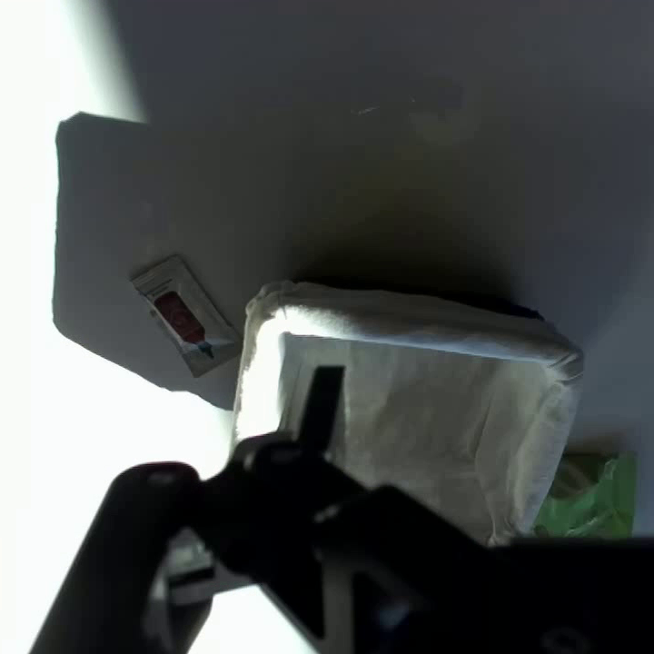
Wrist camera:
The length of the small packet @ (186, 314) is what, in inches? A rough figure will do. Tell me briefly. At its longest, the small packet @ (186, 314) measures roughly 3in.
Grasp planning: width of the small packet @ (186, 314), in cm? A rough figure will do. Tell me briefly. Edge to edge, the small packet @ (186, 314) spans 4cm.
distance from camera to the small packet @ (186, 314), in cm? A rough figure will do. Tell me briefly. The camera sees the small packet @ (186, 314) at a depth of 42cm.
